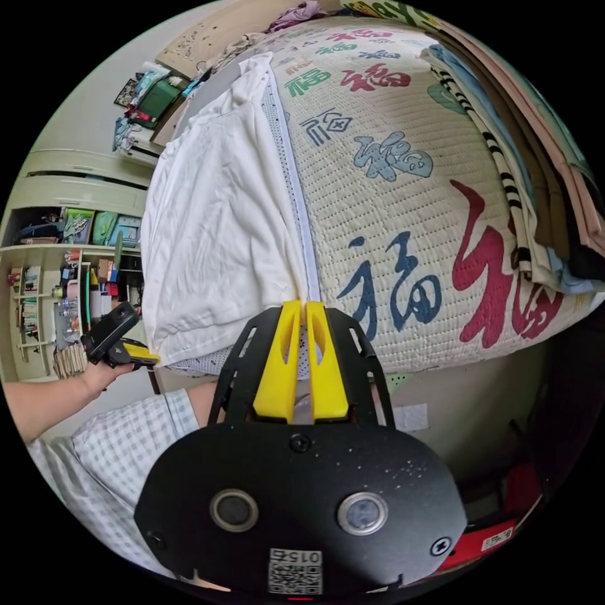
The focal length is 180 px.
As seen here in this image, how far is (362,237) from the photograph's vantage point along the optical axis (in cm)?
19.3

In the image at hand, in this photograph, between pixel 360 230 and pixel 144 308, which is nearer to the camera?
pixel 360 230

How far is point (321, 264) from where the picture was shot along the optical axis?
21.9 centimetres

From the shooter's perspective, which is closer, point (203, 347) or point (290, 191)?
point (290, 191)

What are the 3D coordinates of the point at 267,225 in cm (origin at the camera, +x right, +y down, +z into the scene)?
(-4.8, -11.0, 22.1)

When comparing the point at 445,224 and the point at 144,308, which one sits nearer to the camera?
the point at 445,224

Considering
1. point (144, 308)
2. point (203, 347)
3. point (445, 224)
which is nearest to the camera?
point (445, 224)

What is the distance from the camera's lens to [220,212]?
10.53 inches

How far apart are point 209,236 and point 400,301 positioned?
1.037ft

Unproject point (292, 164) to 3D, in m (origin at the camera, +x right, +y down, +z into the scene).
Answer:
(-0.017, -0.218, 0.220)

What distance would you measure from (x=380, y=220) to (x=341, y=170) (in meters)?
0.092

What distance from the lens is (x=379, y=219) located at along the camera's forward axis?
0.181m

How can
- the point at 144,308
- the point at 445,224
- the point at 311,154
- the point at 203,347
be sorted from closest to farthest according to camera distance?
the point at 445,224 < the point at 311,154 < the point at 203,347 < the point at 144,308

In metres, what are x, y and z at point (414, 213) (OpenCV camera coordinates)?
(0.125, -0.106, 0.160)

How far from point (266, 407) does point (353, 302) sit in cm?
16.4

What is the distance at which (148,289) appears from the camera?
1.265 ft

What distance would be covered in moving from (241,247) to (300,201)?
106mm

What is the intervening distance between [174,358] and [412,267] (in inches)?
19.93

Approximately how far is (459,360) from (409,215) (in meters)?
0.199

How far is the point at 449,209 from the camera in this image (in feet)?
0.452

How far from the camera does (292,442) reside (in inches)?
1.83

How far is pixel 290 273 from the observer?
20.8cm

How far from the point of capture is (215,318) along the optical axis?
26.2 cm
